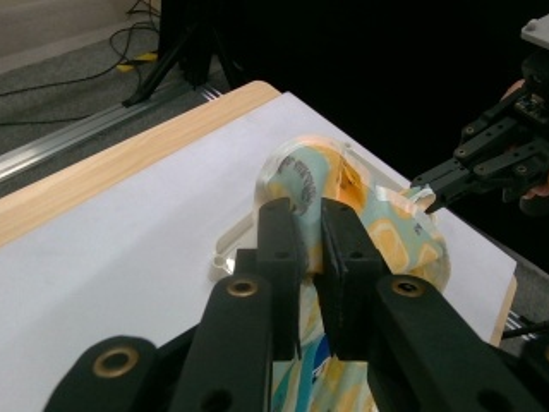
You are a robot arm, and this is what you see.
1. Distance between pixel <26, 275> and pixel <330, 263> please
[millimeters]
405 mm.
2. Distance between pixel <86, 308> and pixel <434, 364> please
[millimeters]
401 mm.
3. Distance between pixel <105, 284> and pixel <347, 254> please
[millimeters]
385 mm.
